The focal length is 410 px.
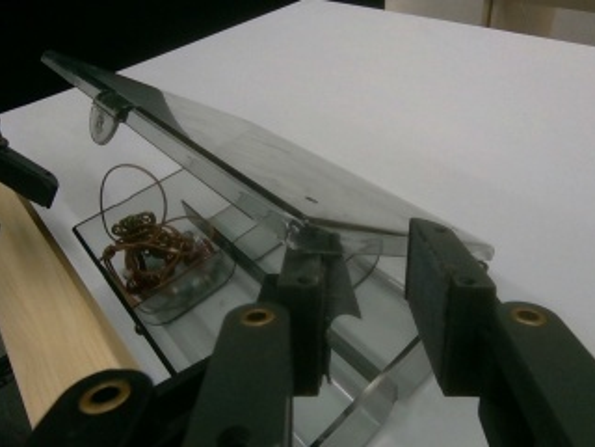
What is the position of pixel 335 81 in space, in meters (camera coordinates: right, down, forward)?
(0.041, -0.149, 0.422)

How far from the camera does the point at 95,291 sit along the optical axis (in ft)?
0.841

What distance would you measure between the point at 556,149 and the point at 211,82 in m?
0.357

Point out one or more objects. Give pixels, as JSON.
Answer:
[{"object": "wire", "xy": [155, 246]}]

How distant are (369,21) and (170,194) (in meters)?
0.420

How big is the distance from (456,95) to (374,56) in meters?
0.127

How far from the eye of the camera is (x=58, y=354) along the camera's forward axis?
0.252 meters

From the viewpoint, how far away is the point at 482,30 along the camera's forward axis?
1.531 feet

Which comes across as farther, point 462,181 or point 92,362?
point 462,181

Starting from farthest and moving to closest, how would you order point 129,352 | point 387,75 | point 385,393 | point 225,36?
point 225,36, point 387,75, point 129,352, point 385,393

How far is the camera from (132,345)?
224 millimetres

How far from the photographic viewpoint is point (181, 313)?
0.230m

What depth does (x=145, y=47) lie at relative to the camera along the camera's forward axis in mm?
648

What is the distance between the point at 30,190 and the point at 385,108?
11.02 inches

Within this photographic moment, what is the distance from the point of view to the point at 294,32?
21.54 inches

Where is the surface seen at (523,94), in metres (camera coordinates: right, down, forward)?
(0.205, -0.118, 0.350)

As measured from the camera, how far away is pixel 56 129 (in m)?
0.433

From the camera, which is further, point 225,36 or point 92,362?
point 225,36
